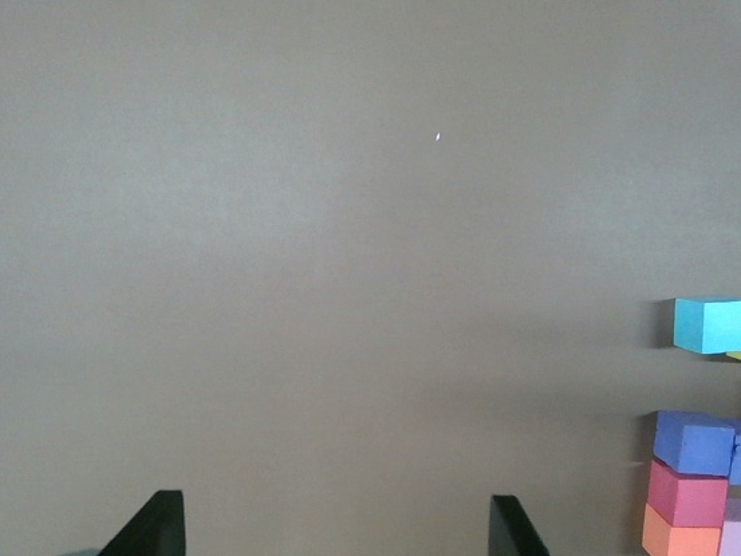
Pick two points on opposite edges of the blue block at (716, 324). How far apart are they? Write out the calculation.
Physical size: about 6.3 cm
Endpoints: (716, 298), (716, 353)
Size in pixels = 353 - 298 = 55 px
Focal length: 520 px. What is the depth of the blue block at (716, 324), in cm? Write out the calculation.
Depth = focal length * physical size / size in pixels = 520 * 6.3 / 55 = 59.6 cm
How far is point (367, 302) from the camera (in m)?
0.645
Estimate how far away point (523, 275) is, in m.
0.637
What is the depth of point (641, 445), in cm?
66.8
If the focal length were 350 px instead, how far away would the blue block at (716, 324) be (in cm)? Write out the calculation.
Depth = focal length * physical size / size in pixels = 350 * 6.3 / 55 = 40.1 cm
